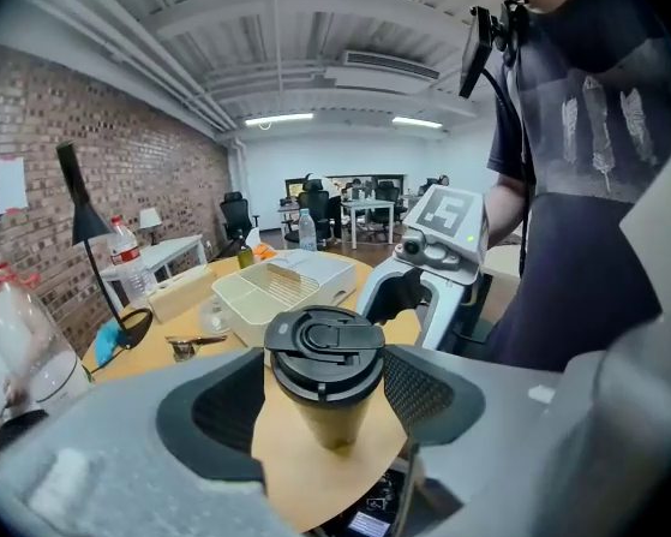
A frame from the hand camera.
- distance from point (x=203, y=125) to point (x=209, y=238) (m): 2.1
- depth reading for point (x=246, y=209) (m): 2.9
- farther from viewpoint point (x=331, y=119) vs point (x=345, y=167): point (x=345, y=167)
